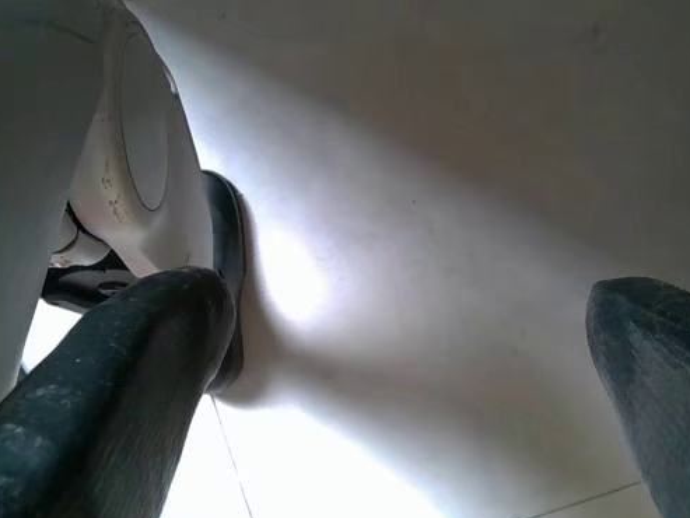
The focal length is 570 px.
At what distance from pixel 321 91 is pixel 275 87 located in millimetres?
45

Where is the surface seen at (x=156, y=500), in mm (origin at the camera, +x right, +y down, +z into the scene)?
(-25, 31, 73)

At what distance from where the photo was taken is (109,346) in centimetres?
6.7

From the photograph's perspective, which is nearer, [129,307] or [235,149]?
[129,307]

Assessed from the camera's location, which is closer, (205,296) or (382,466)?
(205,296)

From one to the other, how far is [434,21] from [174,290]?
0.536m

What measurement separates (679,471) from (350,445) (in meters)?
0.546

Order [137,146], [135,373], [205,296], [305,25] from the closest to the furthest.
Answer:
[135,373] < [205,296] < [137,146] < [305,25]

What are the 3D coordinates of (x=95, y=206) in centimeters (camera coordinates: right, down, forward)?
(-8.9, -1.9, 20.3)

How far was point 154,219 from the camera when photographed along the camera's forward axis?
8.90 inches

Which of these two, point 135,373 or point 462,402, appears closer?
point 135,373

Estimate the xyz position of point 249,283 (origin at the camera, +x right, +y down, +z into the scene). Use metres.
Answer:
(-0.095, 0.024, 0.566)

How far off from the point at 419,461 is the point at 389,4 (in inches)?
18.33

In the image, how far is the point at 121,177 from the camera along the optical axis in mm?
201

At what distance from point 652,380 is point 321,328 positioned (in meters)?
0.506

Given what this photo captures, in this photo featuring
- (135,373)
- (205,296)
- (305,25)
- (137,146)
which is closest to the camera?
(135,373)

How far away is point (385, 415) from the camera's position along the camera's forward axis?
59.3cm

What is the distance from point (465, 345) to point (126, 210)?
44.9 centimetres

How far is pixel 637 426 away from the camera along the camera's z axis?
0.278 ft

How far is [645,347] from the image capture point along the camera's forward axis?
79 millimetres

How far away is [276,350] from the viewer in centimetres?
57.5

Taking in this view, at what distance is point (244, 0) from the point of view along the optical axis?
530 millimetres

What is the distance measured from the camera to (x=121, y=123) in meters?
0.197
